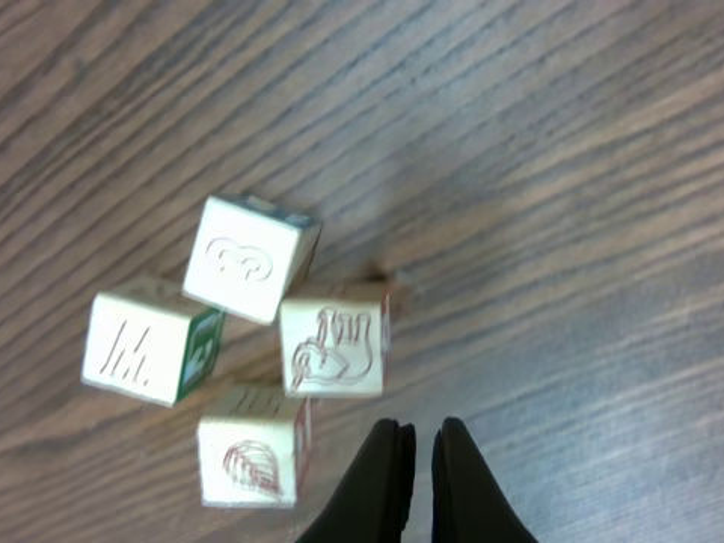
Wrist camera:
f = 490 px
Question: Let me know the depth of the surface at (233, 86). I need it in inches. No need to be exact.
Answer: 7 inches

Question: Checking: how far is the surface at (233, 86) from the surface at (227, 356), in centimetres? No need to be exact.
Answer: 9 centimetres

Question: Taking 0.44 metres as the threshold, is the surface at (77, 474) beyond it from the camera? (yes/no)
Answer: no

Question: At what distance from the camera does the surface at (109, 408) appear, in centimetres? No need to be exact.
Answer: 20 centimetres

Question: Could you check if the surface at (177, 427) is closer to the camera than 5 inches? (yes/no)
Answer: no

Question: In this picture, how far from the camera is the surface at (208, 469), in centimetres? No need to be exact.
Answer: 16 centimetres

